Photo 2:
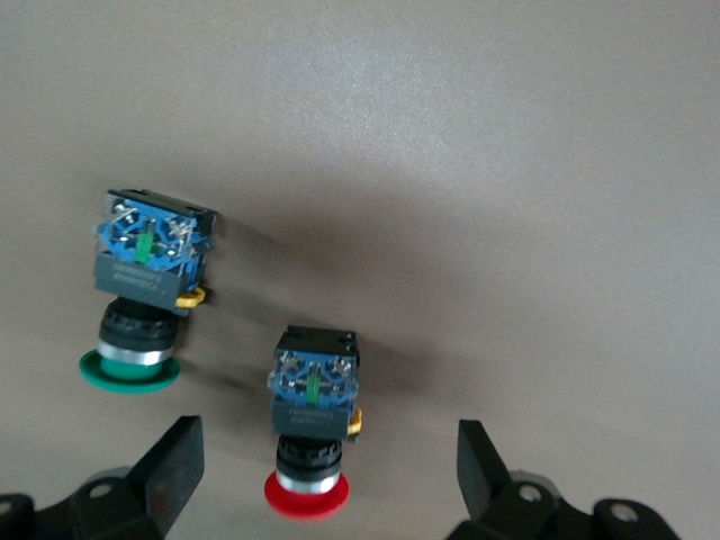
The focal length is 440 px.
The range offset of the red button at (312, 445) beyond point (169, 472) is 0.061 meters.
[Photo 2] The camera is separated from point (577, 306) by 0.197 meters.
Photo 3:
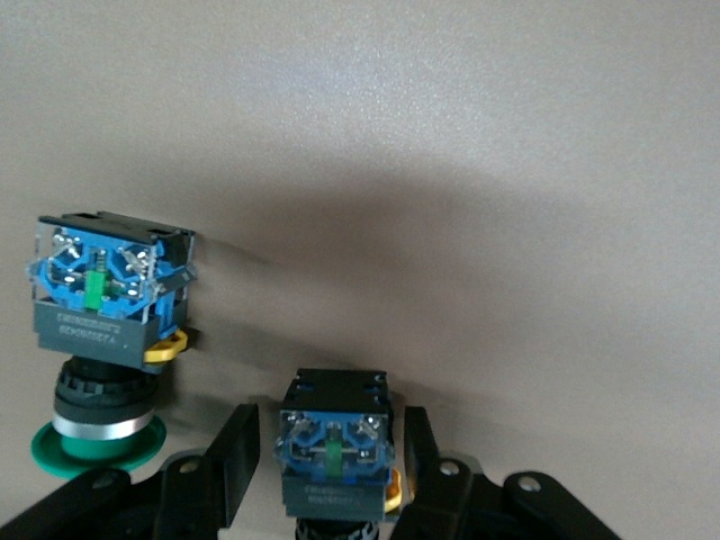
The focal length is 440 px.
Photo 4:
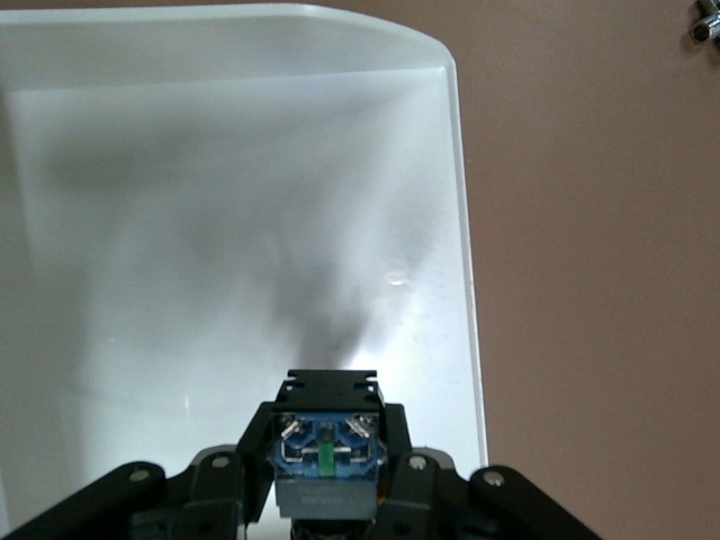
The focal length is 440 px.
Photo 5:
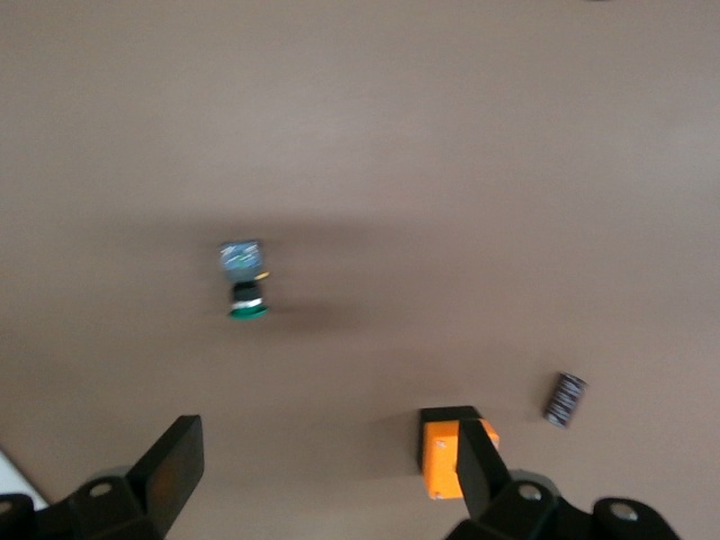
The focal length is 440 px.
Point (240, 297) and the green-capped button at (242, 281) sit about 0.016 meters from each other.
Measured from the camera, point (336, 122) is 0.439 meters away.
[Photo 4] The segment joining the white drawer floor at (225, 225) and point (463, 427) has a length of 0.176 meters.
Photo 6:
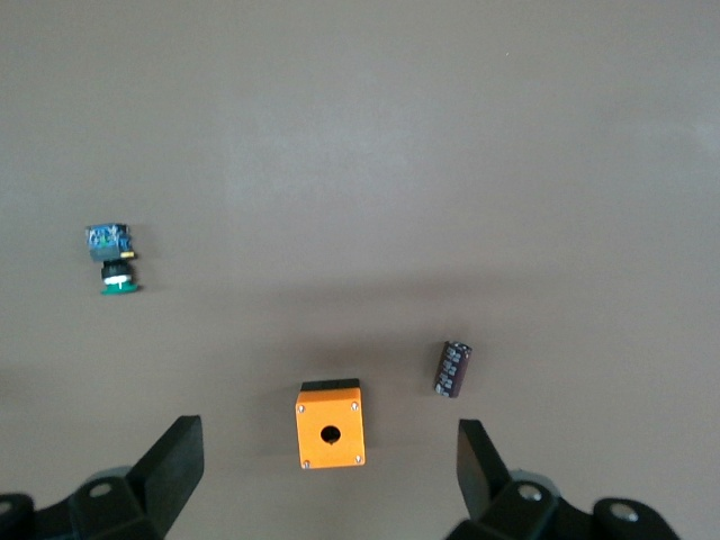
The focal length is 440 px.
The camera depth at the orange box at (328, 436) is 0.493 meters.
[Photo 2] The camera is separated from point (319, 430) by 0.180 meters.
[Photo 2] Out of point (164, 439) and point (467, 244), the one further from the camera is point (467, 244).
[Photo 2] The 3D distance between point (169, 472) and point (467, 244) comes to 0.139 meters.
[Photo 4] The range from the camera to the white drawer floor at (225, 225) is 0.236 meters.
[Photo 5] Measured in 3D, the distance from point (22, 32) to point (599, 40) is 0.560 meters.
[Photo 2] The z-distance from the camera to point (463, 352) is 0.203 meters.
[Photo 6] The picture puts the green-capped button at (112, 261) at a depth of 0.484 meters.
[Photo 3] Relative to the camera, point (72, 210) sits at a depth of 0.143 meters.
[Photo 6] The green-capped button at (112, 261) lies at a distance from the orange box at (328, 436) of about 0.314 meters.
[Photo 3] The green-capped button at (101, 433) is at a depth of 0.130 meters.
